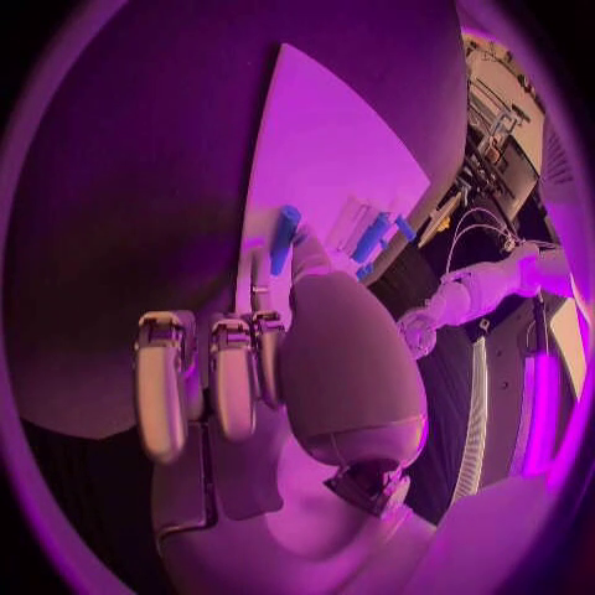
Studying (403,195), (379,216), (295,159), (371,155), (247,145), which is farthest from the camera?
(403,195)

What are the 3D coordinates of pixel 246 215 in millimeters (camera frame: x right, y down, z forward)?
(-31, -41, 99)

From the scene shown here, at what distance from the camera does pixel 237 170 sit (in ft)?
0.252

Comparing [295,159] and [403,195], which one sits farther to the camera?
[403,195]

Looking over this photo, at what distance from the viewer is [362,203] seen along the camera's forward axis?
150 millimetres

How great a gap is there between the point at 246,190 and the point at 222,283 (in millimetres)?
69

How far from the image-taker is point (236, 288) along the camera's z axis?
14.8cm

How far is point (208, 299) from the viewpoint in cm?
13.5

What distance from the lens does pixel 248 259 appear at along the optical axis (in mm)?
130

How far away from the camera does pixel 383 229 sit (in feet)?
0.571

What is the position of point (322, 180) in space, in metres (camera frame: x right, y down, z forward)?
(0.023, -0.072, 0.117)

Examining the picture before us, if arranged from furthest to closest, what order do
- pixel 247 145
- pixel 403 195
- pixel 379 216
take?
pixel 403 195 → pixel 379 216 → pixel 247 145

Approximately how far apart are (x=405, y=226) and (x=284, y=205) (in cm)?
24.9

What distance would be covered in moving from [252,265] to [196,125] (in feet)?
0.303

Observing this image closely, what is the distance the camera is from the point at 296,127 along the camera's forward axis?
0.075 meters

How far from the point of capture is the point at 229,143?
0.064m

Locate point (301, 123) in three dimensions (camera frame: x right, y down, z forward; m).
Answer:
(0.004, -0.078, 0.075)

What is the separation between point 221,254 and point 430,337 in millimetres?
450

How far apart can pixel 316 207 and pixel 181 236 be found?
0.350ft

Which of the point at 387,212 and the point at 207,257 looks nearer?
the point at 207,257

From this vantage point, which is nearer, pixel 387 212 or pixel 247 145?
pixel 247 145

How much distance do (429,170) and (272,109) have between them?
1.084 ft

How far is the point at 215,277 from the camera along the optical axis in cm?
12.3
